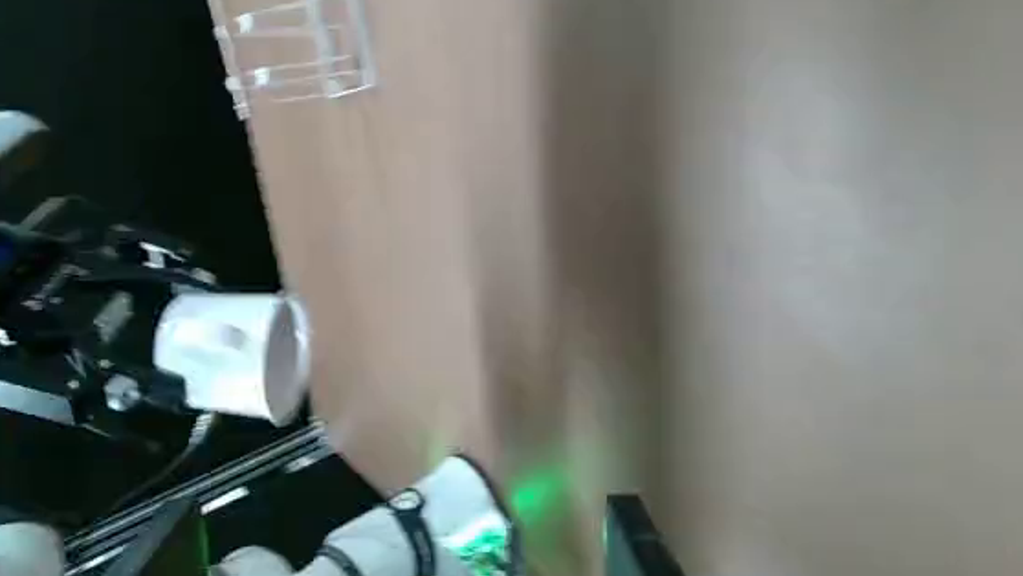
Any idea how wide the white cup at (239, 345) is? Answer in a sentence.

I'd put it at 0.080 metres.

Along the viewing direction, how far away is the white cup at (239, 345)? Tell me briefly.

Roughly 0.360 metres from the viewpoint.

